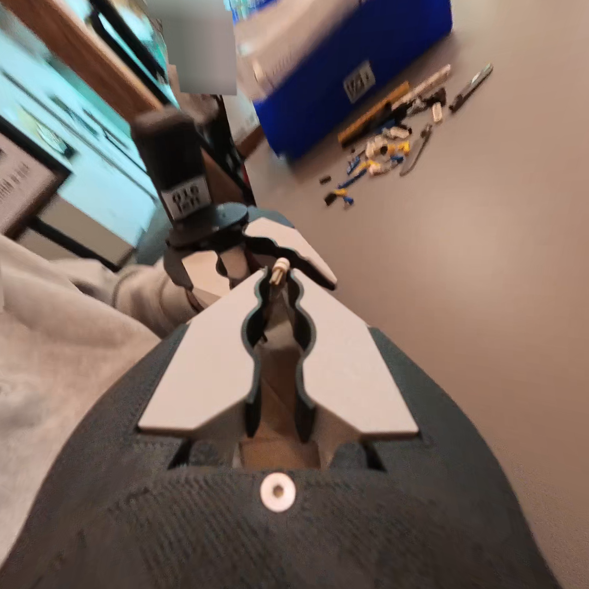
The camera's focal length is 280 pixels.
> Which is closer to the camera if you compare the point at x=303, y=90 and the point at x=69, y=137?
The point at x=303, y=90.
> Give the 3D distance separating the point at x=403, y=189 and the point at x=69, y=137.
216.1 inches.
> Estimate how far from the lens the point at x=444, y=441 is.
2.5 inches.
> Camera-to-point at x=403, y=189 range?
11.4 inches.
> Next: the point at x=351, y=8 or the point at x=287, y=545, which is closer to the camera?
The point at x=287, y=545.
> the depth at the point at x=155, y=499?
1.9 inches.
